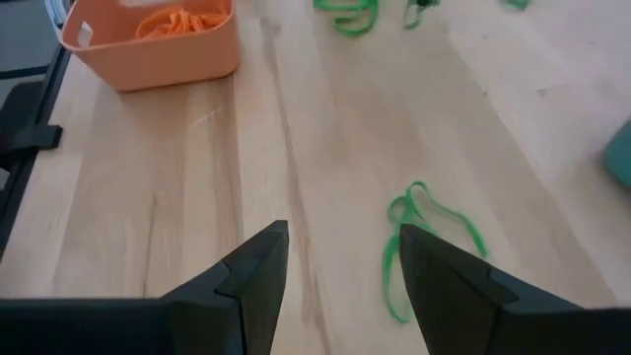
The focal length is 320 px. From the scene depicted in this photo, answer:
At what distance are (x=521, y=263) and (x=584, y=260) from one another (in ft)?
0.139

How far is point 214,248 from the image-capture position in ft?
0.771

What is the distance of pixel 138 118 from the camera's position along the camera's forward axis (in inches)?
12.02

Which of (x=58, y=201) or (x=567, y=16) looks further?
(x=567, y=16)

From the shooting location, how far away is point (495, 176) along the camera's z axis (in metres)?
0.253

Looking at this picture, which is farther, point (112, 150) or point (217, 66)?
point (217, 66)

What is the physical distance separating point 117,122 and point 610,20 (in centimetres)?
52.1

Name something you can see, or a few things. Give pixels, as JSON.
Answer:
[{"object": "mid-table green band", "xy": [405, 212]}]

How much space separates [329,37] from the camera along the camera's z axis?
0.353 meters

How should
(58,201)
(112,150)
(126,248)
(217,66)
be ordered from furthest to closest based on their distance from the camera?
(217,66) > (112,150) > (58,201) > (126,248)

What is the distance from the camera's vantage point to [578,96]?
0.954ft

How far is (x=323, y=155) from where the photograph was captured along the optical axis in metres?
0.272

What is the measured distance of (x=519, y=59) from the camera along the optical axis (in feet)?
1.048

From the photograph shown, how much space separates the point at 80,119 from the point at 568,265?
428 millimetres

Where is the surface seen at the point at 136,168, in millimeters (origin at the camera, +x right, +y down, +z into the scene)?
(-156, -10, 275)

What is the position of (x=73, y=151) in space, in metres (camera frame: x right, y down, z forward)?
(-0.221, -0.025, 0.289)

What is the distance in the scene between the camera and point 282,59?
339 mm

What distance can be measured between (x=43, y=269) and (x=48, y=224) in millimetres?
38
